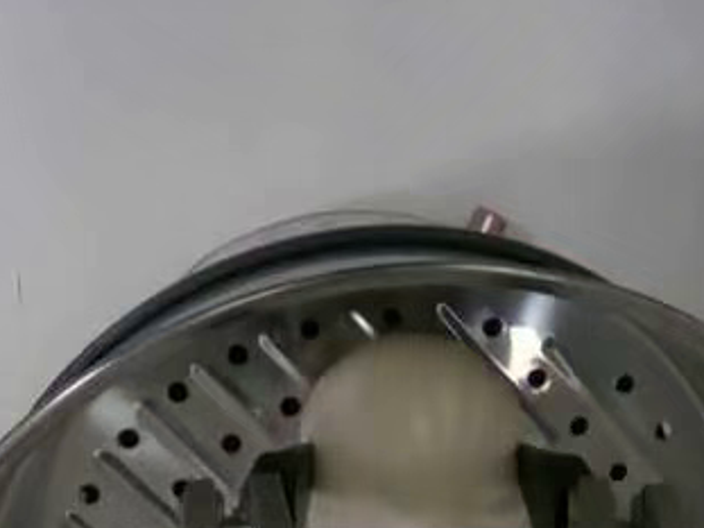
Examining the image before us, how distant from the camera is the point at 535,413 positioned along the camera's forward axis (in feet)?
0.855

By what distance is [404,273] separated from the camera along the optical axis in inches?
7.19

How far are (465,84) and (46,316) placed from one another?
9.60 inches

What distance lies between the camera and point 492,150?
393mm

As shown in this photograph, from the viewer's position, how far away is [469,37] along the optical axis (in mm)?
386

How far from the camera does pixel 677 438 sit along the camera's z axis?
0.874 feet

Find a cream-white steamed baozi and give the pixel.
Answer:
(408, 411)

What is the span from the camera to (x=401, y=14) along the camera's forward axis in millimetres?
381

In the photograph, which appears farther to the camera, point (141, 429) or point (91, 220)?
point (91, 220)

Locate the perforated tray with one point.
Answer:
[182,470]

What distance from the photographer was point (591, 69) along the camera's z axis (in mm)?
394

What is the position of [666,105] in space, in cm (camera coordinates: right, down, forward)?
(17.2, -8.6, 40.0)

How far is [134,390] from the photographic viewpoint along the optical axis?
0.243 m

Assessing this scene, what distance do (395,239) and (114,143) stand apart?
0.225 m

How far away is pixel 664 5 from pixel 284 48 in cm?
20.5

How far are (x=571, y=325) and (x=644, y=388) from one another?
0.124 ft

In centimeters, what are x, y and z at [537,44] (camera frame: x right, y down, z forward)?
(9.8, -11.5, 39.0)

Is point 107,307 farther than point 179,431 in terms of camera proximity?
Yes

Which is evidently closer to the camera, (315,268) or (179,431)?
(315,268)
